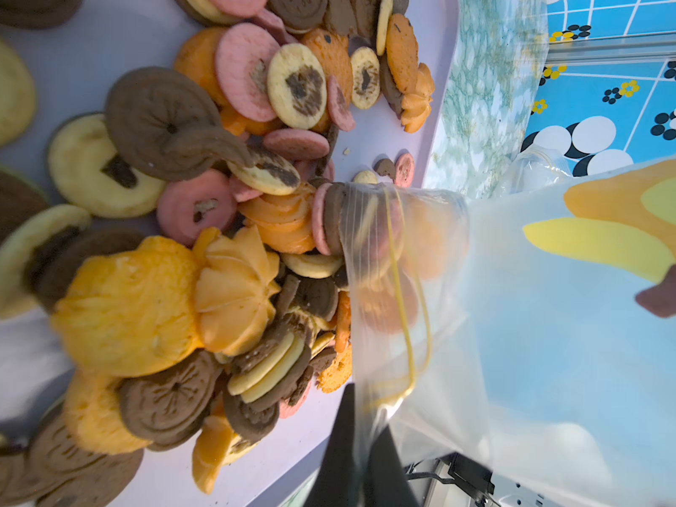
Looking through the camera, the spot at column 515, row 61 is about 42.7 cm away.
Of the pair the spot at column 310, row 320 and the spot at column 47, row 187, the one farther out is the spot at column 310, row 320.
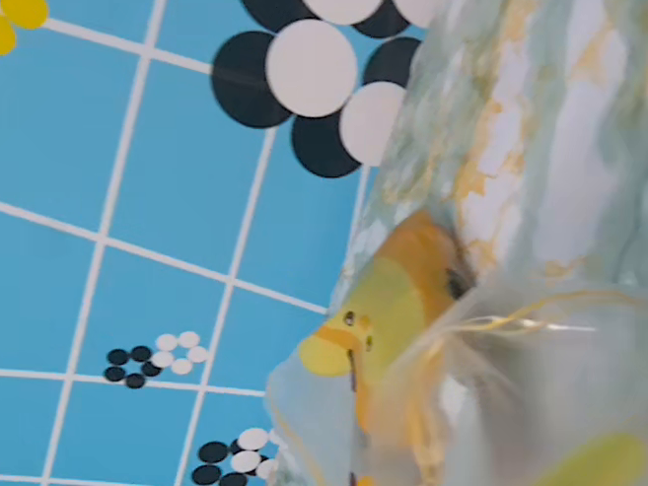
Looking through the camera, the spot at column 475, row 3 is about 36.5 cm away.
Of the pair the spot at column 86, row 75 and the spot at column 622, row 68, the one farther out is the spot at column 86, row 75.
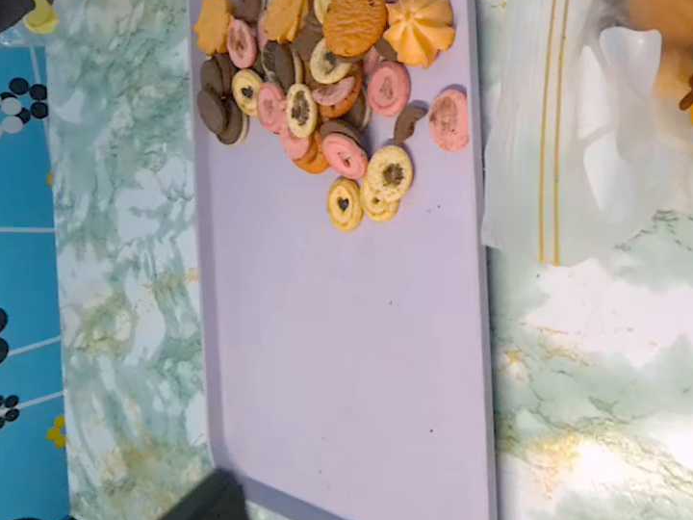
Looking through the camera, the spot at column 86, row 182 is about 69.4 cm away.
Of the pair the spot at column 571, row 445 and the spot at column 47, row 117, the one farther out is the spot at column 47, row 117.
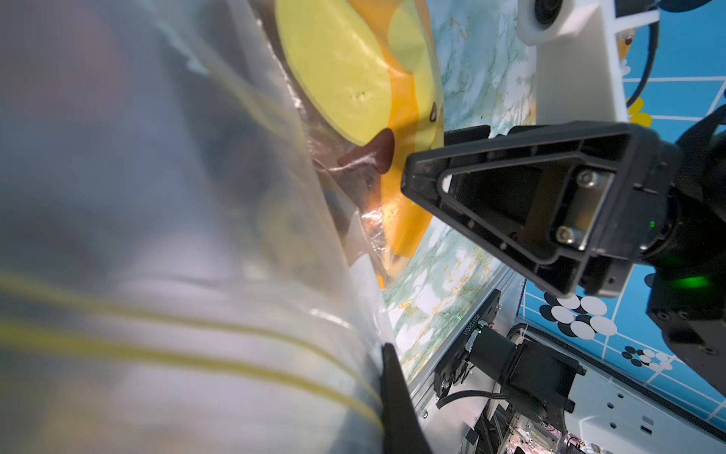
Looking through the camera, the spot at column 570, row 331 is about 64.7 cm away.
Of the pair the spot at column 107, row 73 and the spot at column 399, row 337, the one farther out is the spot at column 399, row 337.
